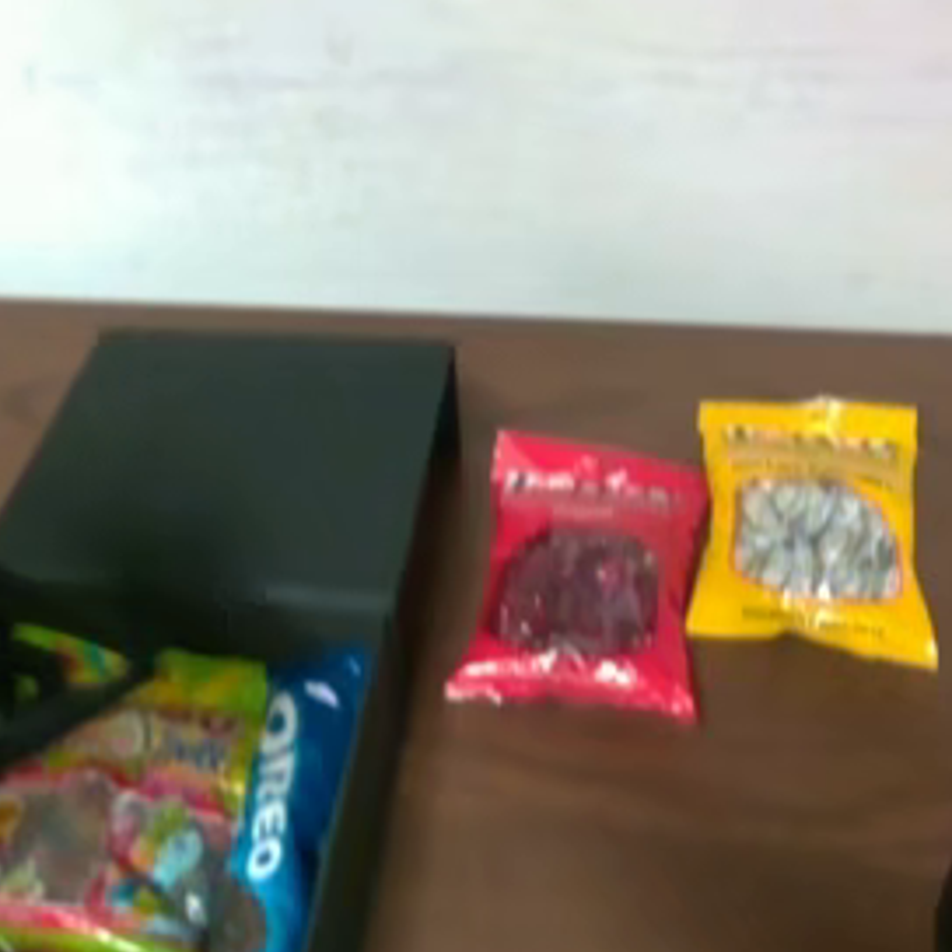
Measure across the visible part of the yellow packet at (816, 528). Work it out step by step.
Physical size ≈ 9.4 cm
Opposite edges: (711, 522), (910, 535)
Size in pixels = √((910 - 711)² + (535 - 522)²) = 199 px
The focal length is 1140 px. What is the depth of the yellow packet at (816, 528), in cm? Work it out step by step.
Distance = focal length × physical size / size in pixels = 1140 × 9.4 / 199 = 53.8 cm
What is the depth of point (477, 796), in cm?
51.0
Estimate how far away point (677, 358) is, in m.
0.69
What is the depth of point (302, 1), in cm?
65.2
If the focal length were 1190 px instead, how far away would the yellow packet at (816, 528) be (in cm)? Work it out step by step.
Distance = focal length × physical size / size in pixels = 1190 × 9.4 / 199 = 56.2 cm
